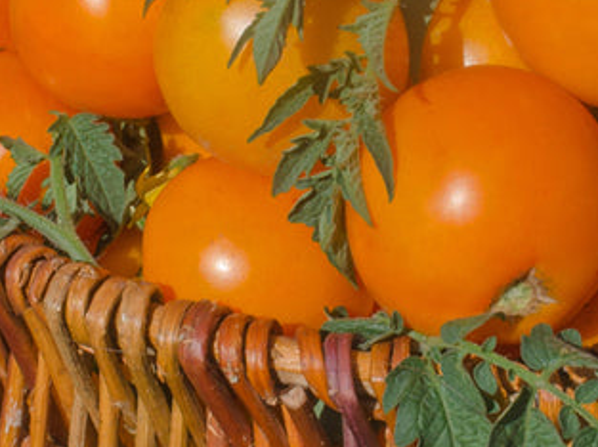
true width of the ripe tomato at 490,203 (millimetres) = 75
the tomato calyx at 522,297 z-depth (millimetres) = 435
